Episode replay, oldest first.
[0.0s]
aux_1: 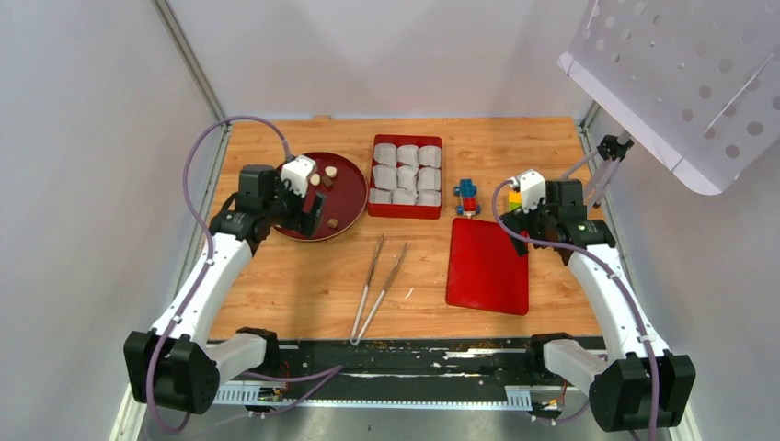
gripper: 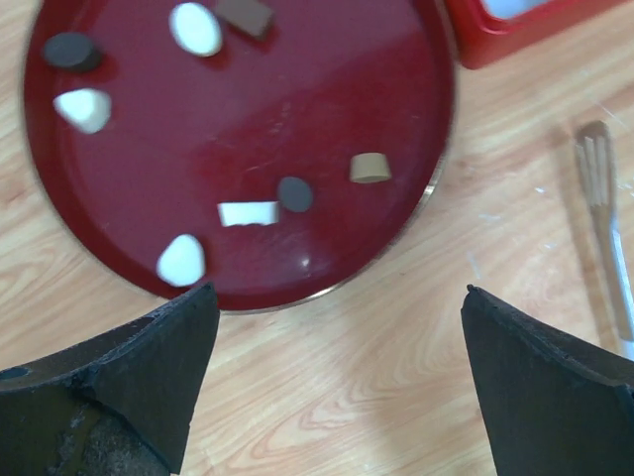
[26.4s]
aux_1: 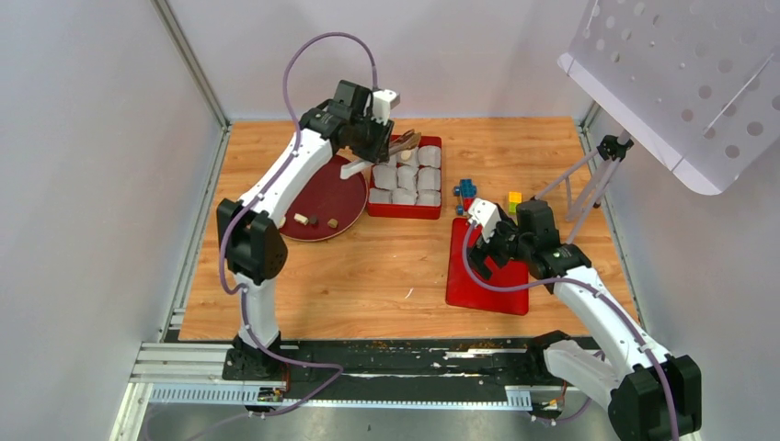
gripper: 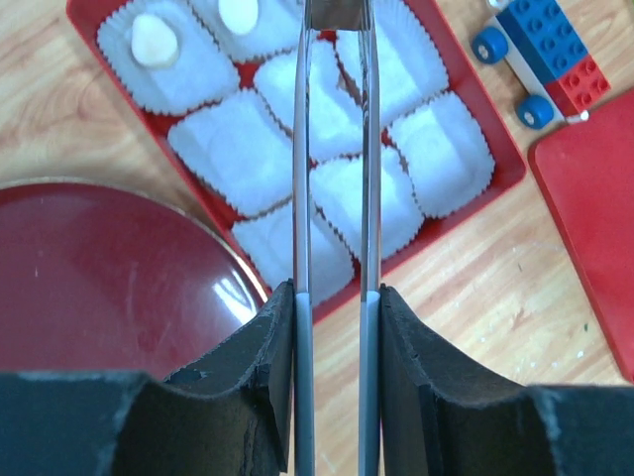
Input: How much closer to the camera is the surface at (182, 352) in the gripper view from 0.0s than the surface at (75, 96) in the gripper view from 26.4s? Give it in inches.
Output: 8.0 inches
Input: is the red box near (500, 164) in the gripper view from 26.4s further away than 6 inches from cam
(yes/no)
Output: yes
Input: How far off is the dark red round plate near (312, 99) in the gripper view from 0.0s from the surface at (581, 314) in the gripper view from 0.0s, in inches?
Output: 9.7 inches
